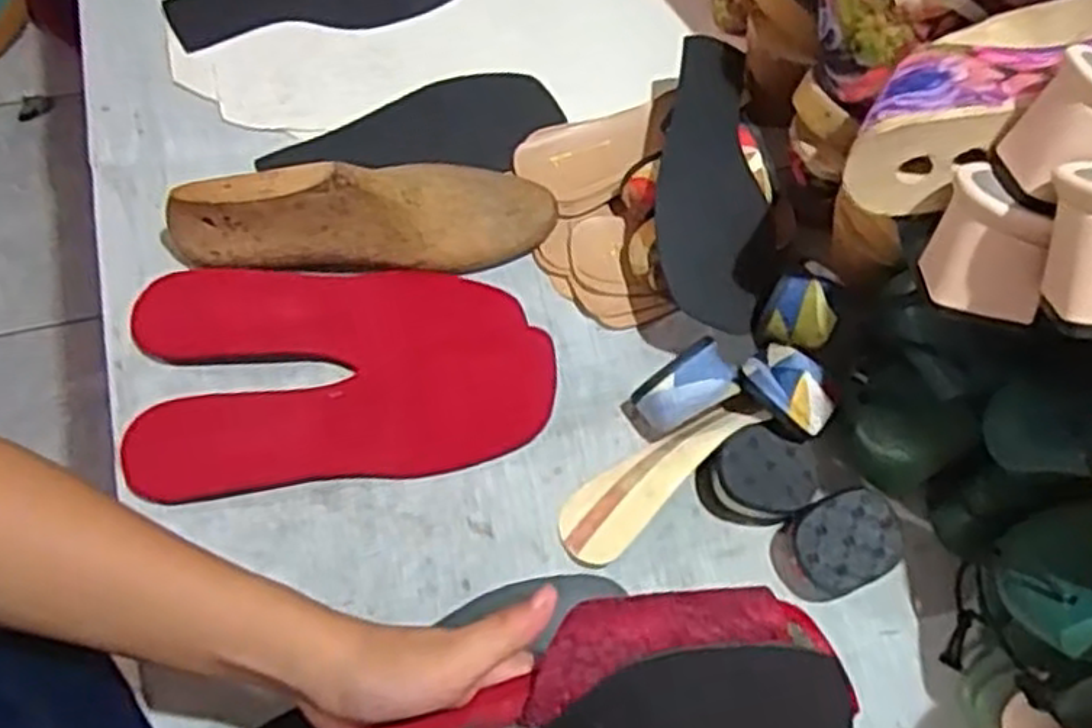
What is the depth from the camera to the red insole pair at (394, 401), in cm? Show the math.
Edges: (133, 418), (548, 418)
Actual span across the view ≈ 25.0 cm
Span in pixels = 548 - 133 = 415 px
Focal length ≈ 940 px
Depth = focal length · actual span / span in pixels = 940 · 25.0 / 415 = 56.6 cm
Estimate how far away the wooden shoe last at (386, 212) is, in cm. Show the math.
Edges: (164, 212), (557, 222)
Actual span across the view ≈ 24.6 cm
Span in pixels = √((557 - 164)² + (222 - 212)²) = 393 px
Depth = focal length · actual span / span in pixels = 940 · 24.6 / 393 = 58.8 cm
